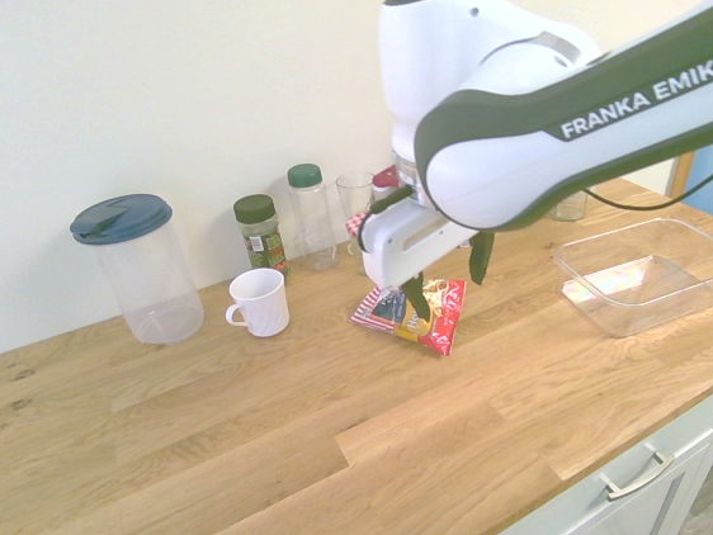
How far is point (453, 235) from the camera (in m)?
0.530
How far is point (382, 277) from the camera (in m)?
0.496
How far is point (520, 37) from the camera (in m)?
0.354
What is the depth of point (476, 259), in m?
0.612
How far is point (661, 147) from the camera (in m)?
0.264
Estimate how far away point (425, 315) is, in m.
0.597
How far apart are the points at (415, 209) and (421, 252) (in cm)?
5.3
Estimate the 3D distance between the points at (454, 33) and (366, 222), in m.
0.173
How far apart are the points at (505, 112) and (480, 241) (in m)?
0.298
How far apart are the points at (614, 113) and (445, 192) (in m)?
0.111
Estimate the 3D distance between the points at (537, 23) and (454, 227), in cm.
21.0
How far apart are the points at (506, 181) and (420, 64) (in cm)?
13.4
